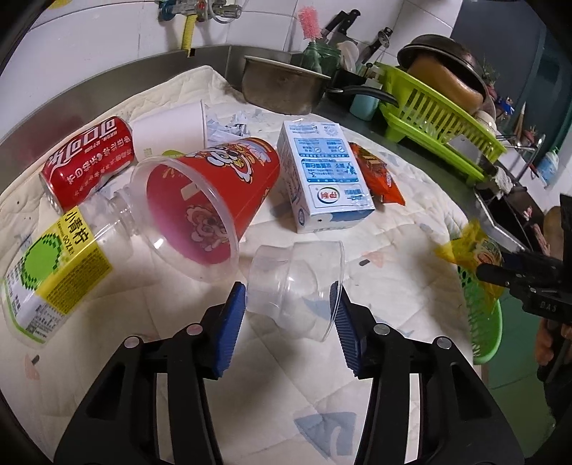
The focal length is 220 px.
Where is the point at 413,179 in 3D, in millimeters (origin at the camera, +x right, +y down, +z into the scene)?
(222, -91, 336)

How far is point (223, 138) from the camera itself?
22.0 centimetres

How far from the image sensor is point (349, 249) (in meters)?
0.203

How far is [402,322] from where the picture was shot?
0.164 m

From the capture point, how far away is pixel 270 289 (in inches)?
4.41

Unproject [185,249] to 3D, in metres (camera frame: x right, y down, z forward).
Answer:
(-0.080, 0.014, 0.160)

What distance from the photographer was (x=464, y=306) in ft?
0.623

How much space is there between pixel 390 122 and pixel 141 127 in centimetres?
51.0

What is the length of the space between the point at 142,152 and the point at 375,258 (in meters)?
0.266

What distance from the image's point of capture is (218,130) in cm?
21.6

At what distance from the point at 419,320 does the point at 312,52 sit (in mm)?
618

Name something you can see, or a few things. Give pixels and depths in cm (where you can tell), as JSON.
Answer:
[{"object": "lime drink bottle", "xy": [53, 264]}, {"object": "red cola can", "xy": [85, 161]}, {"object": "red cup", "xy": [214, 200], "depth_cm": 10.4}, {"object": "clear plastic cup", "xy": [296, 282]}, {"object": "blue-white milk carton", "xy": [325, 175], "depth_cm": 18.6}, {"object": "white paper cup", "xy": [171, 127], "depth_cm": 18.7}]

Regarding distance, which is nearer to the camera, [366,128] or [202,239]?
[202,239]

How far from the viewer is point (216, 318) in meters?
0.082

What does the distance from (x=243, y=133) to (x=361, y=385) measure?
0.908ft

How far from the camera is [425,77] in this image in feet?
1.159

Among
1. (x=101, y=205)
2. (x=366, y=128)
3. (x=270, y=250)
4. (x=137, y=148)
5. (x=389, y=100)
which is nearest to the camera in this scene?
(x=270, y=250)

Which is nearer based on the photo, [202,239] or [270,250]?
[270,250]
